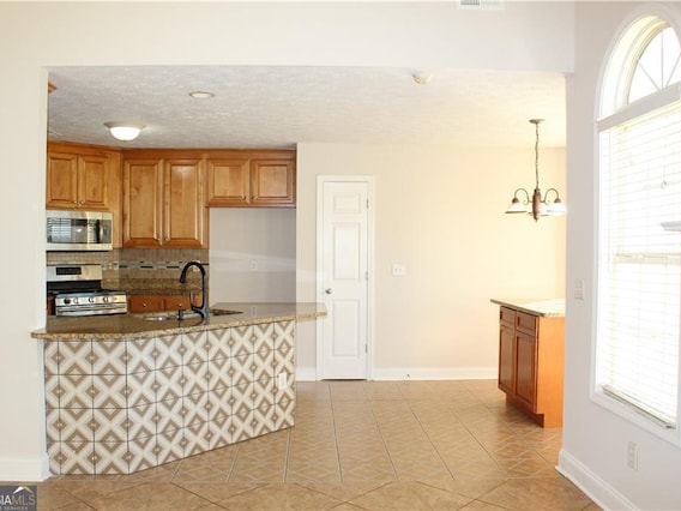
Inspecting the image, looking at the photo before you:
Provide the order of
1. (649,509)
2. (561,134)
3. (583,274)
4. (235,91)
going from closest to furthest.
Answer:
(649,509)
(583,274)
(235,91)
(561,134)

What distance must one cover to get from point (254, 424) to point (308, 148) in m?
2.96

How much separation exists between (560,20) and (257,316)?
275 centimetres

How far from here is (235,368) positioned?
4.36 m

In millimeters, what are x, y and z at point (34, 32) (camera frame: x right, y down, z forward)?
(-1807, -1312, 3717)

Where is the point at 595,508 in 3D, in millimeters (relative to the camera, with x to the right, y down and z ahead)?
(1357, 1345, 3340)

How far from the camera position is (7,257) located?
3705 mm

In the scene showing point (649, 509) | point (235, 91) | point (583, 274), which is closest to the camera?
point (649, 509)

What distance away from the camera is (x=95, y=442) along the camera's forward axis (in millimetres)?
3809

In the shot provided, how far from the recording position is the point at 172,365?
157 inches

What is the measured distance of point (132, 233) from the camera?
6775mm

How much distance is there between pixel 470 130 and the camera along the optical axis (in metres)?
5.54

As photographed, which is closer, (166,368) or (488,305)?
(166,368)

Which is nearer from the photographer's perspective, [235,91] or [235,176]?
[235,91]

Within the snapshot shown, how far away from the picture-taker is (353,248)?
6.43 meters

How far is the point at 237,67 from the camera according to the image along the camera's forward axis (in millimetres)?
3740

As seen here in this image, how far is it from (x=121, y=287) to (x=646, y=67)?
5.70 meters

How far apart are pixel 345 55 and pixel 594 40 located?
139cm

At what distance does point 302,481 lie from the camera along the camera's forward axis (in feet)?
12.3

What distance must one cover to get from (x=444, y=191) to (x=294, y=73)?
9.79ft

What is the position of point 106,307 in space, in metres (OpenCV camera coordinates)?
(-2.43, 0.54, 6.53)

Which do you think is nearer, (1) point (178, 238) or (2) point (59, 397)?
(2) point (59, 397)

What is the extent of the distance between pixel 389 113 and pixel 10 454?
11.4 feet
